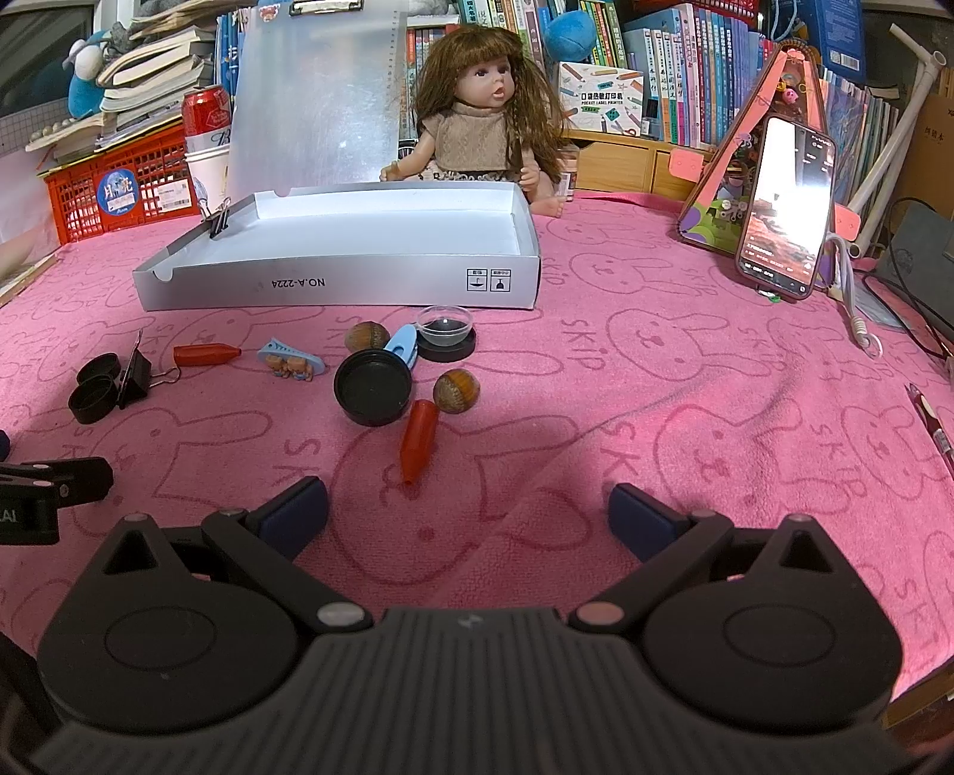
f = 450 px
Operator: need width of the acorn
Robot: 2.1 cm
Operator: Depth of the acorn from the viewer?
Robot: 19.2 cm
